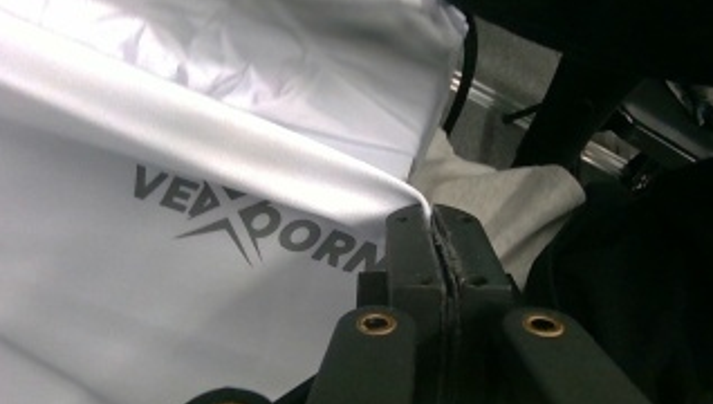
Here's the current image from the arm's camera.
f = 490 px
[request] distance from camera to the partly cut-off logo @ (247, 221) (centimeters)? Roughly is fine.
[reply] 17 cm.
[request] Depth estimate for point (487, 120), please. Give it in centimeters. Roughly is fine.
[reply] 142 cm.
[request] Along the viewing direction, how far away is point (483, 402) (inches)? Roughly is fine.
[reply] 3 in.
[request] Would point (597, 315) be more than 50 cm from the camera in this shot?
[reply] Nope.
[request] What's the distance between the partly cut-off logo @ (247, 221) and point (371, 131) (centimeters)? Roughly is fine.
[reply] 11 cm.
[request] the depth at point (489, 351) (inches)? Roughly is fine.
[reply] 3 in.
